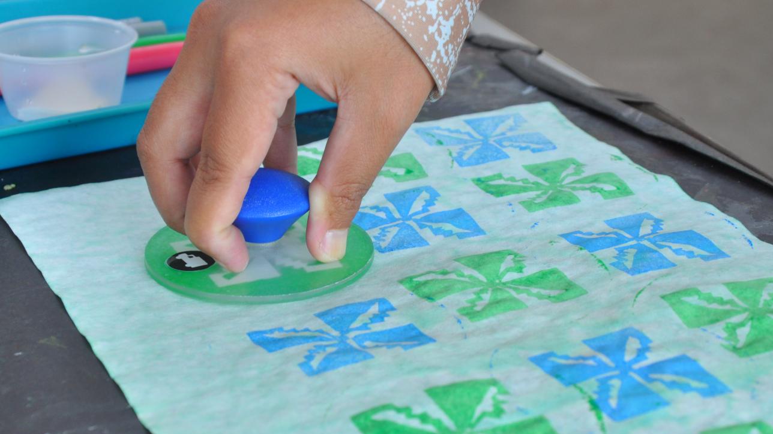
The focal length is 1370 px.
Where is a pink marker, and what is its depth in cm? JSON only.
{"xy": [153, 57], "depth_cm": 65.9}
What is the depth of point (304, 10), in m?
0.479
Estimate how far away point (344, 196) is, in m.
0.501
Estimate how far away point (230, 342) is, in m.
0.478
